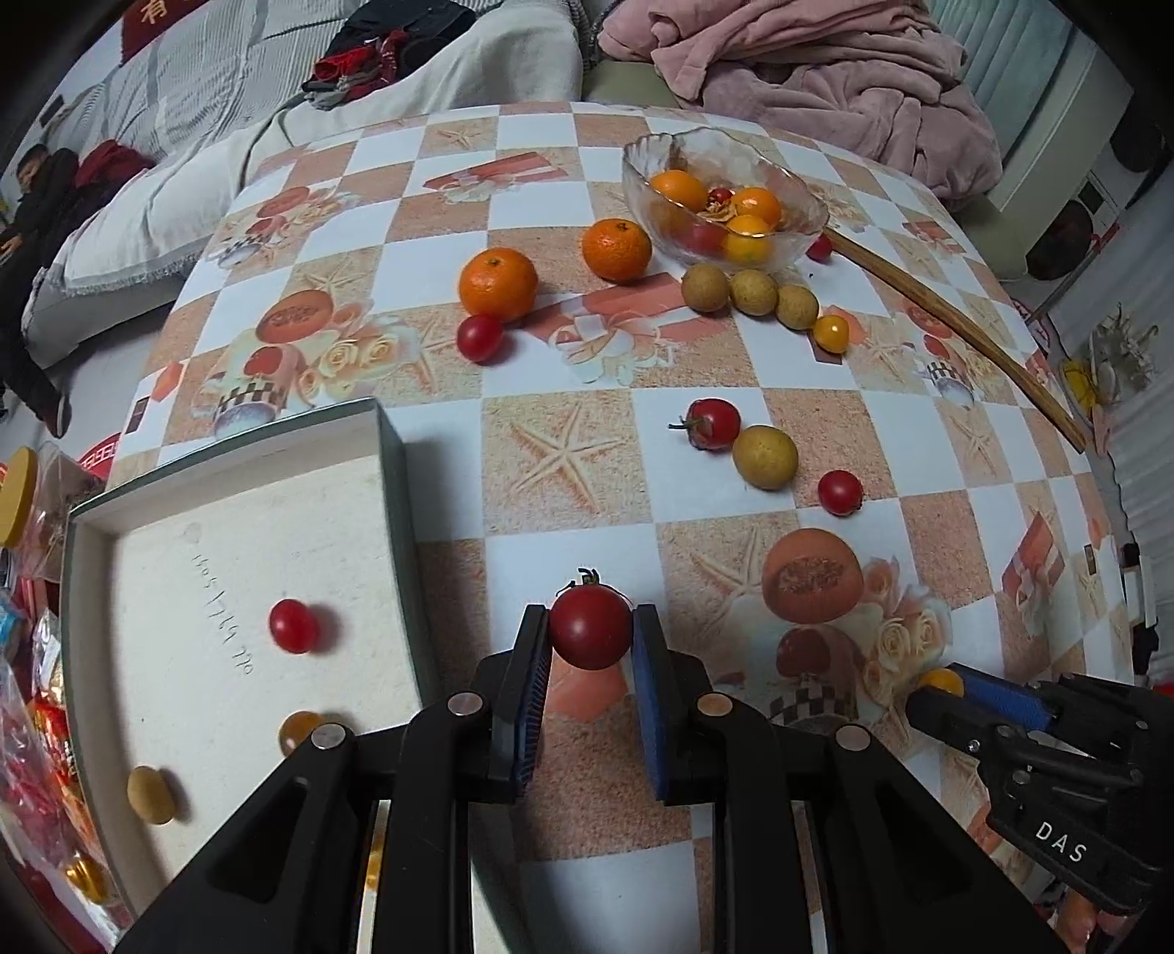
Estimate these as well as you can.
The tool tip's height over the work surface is 31 millimeters.
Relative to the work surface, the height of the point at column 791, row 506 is 0 millimeters.
